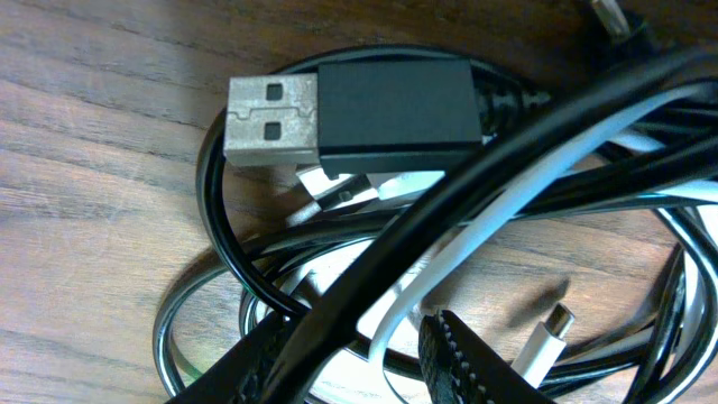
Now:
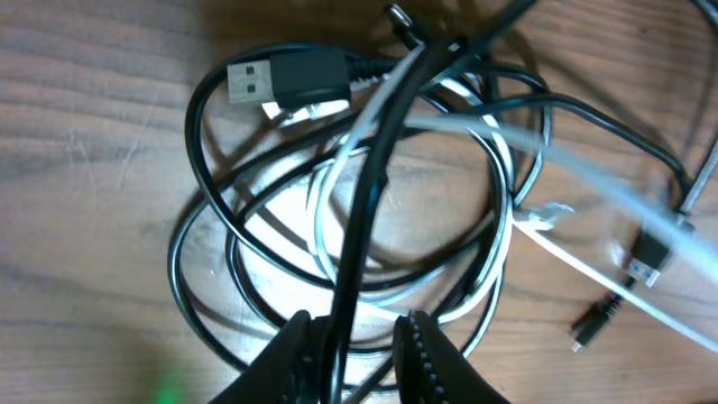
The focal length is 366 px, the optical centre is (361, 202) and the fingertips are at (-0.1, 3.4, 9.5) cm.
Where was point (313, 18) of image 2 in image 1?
[418, 29]
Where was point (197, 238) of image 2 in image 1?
[213, 316]
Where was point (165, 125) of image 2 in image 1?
[162, 181]
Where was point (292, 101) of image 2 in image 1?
[355, 165]
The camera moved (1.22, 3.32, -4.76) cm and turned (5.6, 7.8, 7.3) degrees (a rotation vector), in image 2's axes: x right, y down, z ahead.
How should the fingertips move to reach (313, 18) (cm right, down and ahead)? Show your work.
In image 1: (418, 29)
Lens distortion: small
With the camera's turn undone = (418, 29) rotated by (-5.6, -7.8, -7.3) degrees = (347, 70)
Parallax in y = 70 − 18 = 52 px
Pixels from centre = 70 − 202 = -132 px
Depth = (focal length × move down − pixels from centre × move ahead) ÷ parallax = (366 × 3.32 − (-132) × (-4.76)) ÷ 52 = (1215.12 − 628.32) ÷ 52 = 586.8 ÷ 52 = 11.3 cm
Right of the camera = (x − centre x) × depth ÷ focal length = (313 − 361) × 11.3 ÷ 366 = -1.5 cm
Down from the camera = (y − centre y) × depth ÷ focal length = (18 − 202) × 11.3 ÷ 366 = -5.7 cm
From the fingertips = (right, down, depth) − fingertips = (-1.5, -5.7, 11.3) − (-0.1, 3.4, 9.5) = (-1.4, -9.1, 1.8) cm
Is that point where the fingertips would close? no
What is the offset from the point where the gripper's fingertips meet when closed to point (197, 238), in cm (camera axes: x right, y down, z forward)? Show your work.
In image 1: (213, 316)
Lens distortion: small
With the camera's turn undone = (213, 316) rotated by (-5.6, -7.8, -7.3) degrees = (164, 389)
Parallax in y = 389 − 238 = 151 px
Pixels from centre = 389 − 202 = 187 px
Depth = (focal length × move down − pixels from centre × move ahead) ÷ parallax = (366 × 3.32 − 187 × (-4.76)) ÷ 151 = (1215.12 − (-890.12)) ÷ 151 = 2105.24 ÷ 151 = 13.9 cm
Right of the camera = (x − centre x) × depth ÷ focal length = (197 − 361) × 13.9 ÷ 366 = -6.2 cm
Down from the camera = (y − centre y) × depth ÷ focal length = (238 − 202) × 13.9 ÷ 366 = 1.4 cm
From the fingertips = (right, down, depth) − fingertips = (-6.2, 1.4, 13.9) − (-0.1, 3.4, 9.5) = (-6.1, -2.0, 4.4) cm
Is that point where the fingertips would close? no
